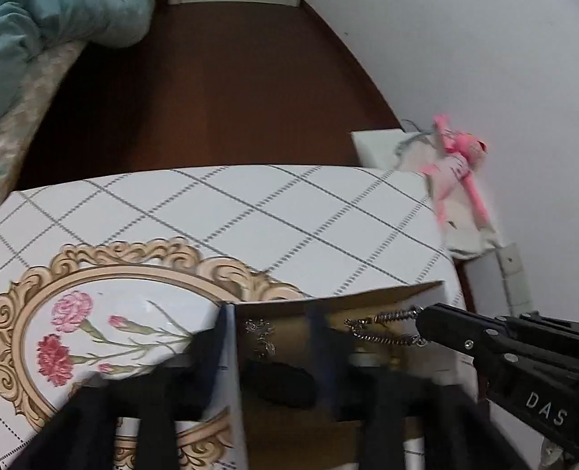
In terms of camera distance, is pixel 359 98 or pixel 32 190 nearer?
pixel 32 190

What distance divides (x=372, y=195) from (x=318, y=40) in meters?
1.498

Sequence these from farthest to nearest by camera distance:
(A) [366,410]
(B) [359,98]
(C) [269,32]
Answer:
1. (C) [269,32]
2. (B) [359,98]
3. (A) [366,410]

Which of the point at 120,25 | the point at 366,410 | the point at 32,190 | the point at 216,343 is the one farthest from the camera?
the point at 120,25

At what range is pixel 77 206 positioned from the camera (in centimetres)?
22.2

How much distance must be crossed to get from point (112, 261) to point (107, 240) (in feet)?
0.074

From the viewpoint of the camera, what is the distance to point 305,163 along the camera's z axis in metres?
0.893

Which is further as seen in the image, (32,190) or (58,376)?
(32,190)

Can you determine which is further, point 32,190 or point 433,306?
point 32,190

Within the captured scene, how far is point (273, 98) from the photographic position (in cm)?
99.2

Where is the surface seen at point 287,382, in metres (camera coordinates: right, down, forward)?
(0.000, 0.097, 0.163)

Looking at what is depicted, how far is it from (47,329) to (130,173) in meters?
0.182

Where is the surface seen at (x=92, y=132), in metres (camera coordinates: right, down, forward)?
(-0.688, -0.368, 0.744)

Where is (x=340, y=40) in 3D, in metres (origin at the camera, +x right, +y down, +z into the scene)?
(0.307, -1.086, 1.250)

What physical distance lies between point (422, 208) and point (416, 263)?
8.0 centimetres

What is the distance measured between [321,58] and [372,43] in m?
0.310

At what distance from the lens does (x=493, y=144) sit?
600 millimetres

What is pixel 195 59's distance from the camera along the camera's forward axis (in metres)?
1.014

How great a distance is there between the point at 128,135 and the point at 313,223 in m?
0.817

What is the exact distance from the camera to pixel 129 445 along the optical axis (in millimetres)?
151

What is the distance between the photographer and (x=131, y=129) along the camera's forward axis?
78.7cm

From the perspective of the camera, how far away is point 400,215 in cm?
31.2

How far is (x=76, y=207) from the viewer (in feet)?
0.727
